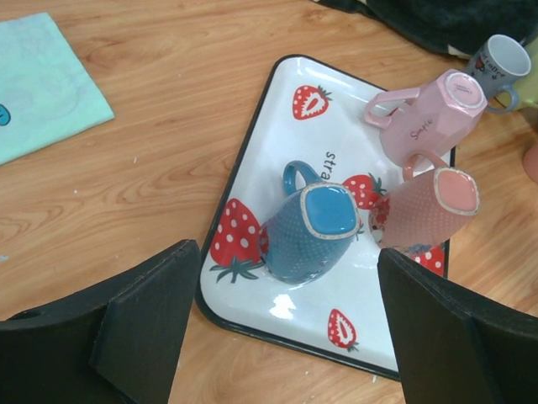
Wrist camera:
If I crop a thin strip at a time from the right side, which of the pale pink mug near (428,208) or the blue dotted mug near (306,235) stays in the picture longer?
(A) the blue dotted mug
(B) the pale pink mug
A
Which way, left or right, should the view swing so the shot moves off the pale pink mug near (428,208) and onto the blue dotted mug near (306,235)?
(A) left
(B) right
A
